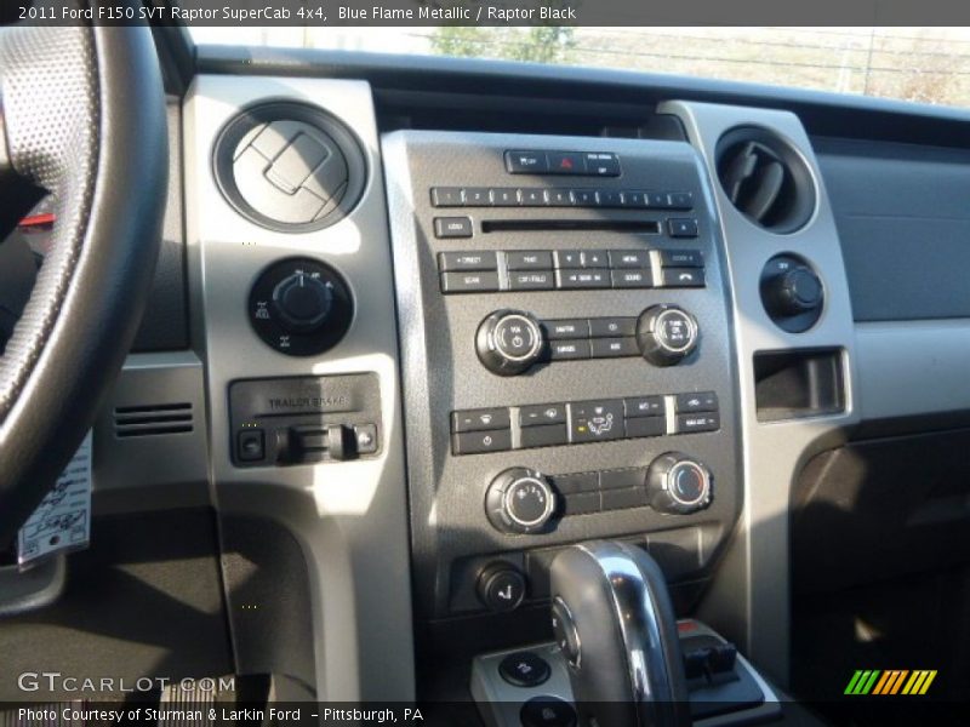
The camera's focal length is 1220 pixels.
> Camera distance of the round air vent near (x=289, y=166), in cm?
Around 82.9 cm
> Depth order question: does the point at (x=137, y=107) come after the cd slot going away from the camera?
No
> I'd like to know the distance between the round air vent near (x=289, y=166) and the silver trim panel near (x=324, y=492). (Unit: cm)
Around 22.2 cm
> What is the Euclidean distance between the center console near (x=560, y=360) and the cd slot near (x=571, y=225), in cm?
Around 9.9 cm
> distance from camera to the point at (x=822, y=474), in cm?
Around 96.6 cm
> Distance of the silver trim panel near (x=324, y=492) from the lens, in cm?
Around 80.4 cm
